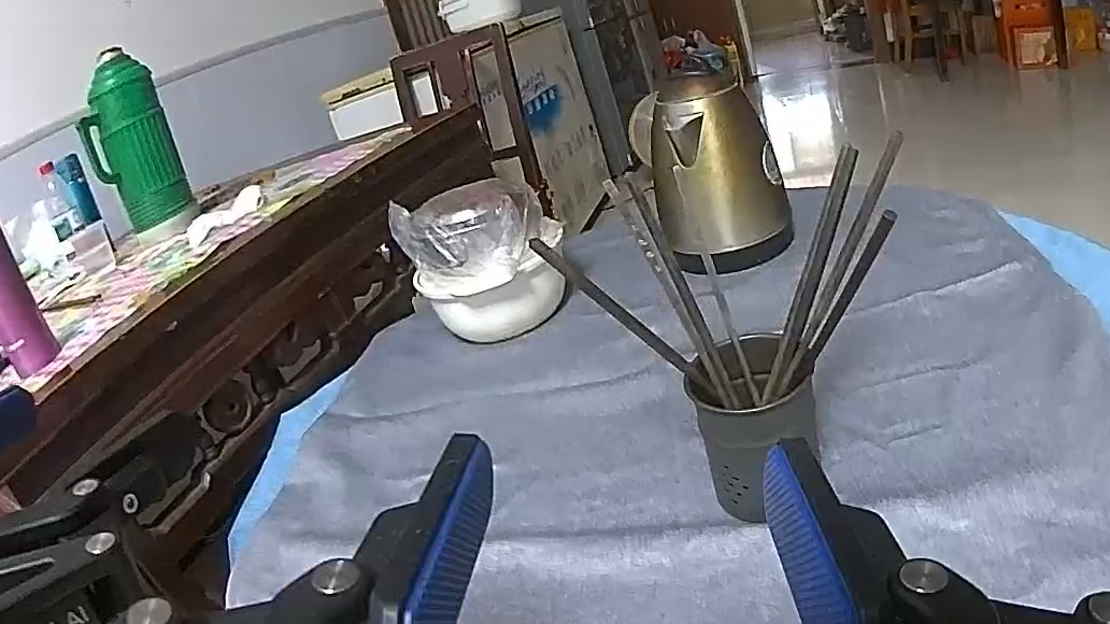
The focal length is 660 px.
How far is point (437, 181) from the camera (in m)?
1.05
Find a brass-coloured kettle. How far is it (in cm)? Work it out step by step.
Position in the image: (697, 133)
Opposite edges: (676, 76), (746, 268)
Apparent span = √((746 − 676)² + (268 − 76)²) = 204 px
Real span ≈ 22.8 cm
Depth = focal length × real span ÷ apparent span = 660 × 22.8 ÷ 204 = 73.8 cm
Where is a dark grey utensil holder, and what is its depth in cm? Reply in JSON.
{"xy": [739, 439], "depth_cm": 37.7}
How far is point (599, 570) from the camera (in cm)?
40.6
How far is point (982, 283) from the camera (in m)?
0.57
